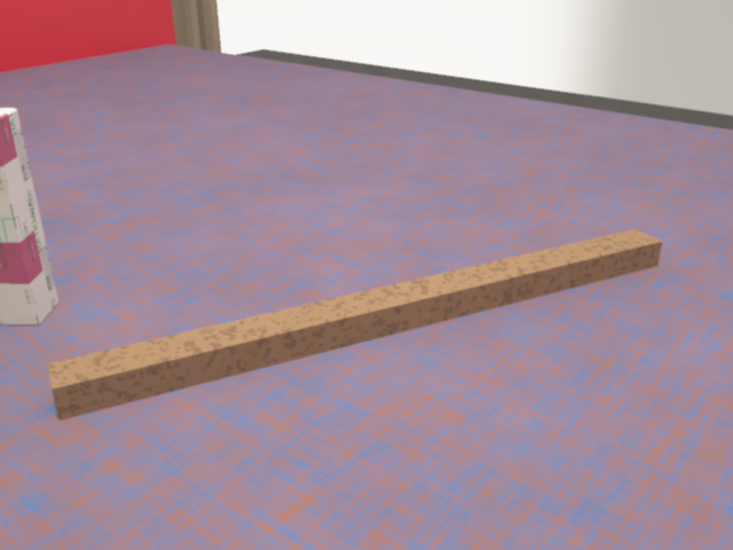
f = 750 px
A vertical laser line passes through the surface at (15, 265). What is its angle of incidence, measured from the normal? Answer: Approximately 90°
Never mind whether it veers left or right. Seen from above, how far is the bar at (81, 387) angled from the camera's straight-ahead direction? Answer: Approximately 65°
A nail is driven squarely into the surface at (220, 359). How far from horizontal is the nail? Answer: Approximately 0°
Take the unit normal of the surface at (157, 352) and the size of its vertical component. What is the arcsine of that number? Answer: Approximately 90°
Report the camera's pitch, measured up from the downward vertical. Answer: Approximately 64°
